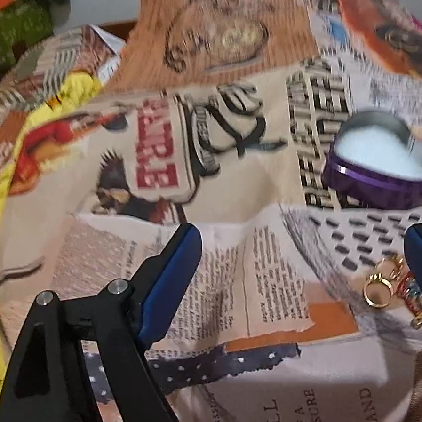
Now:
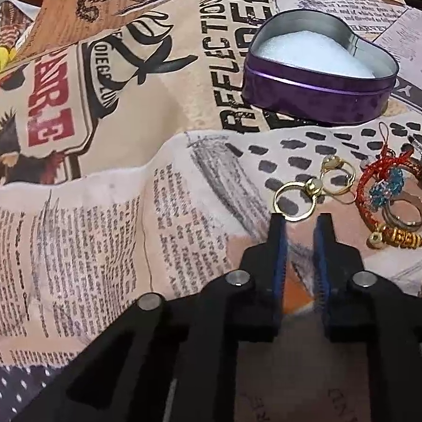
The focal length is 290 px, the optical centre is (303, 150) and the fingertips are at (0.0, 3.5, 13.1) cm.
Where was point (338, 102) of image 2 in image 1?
[394, 192]
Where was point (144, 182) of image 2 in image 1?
[244, 236]
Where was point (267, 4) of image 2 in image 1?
[344, 96]
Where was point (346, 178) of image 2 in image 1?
[394, 254]
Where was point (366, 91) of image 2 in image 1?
[416, 187]
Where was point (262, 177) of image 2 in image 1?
[333, 243]
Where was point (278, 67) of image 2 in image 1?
[352, 165]
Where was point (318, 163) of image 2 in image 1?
[374, 238]
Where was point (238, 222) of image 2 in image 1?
[313, 272]
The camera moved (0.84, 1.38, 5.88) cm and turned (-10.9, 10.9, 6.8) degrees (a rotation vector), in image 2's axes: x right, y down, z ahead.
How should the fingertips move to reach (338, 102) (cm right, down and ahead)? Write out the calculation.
Same point in image 1: (394, 192)
Lens distortion: too large to triangulate
Depth by eye ≈ 16.8 cm
Right of the camera = (x - centre x) · depth / focal length = (338 - 303) · 16.8 / 290 = 2.0 cm
Down from the camera = (y - centre y) · depth / focal length = (102 - 150) · 16.8 / 290 = -2.8 cm
From the fingertips = (right, down, depth) - fingertips = (2.0, -2.8, 16.8) - (0.0, 3.5, 13.1) = (2.0, -6.3, 3.7) cm
Would closing now pinch that exact spot? no
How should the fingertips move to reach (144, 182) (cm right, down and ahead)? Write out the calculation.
Same point in image 1: (244, 236)
Lens distortion: too large to triangulate
Depth by eye ≈ 12.8 cm
Right of the camera ≈ -7.9 cm
Down from the camera ≈ 1.6 cm
From the fingertips = (right, down, depth) - fingertips = (-7.9, 1.6, 12.8) - (0.0, 3.5, 13.1) = (-7.9, -1.9, -0.3) cm
Would closing now pinch that exact spot? no
